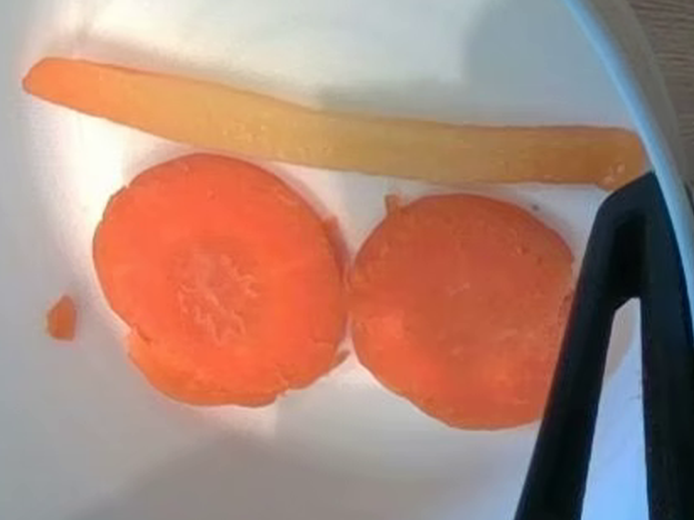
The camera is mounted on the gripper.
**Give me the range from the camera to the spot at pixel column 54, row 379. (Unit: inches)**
6.4 inches

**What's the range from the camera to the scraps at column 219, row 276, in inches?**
6.1 inches

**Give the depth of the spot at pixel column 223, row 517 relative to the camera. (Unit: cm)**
16.0 centimetres

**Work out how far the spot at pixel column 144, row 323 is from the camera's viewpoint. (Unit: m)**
0.161 metres

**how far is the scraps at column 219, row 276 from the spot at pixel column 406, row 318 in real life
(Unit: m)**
0.027 metres

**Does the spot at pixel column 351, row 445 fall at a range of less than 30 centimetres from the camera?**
Yes

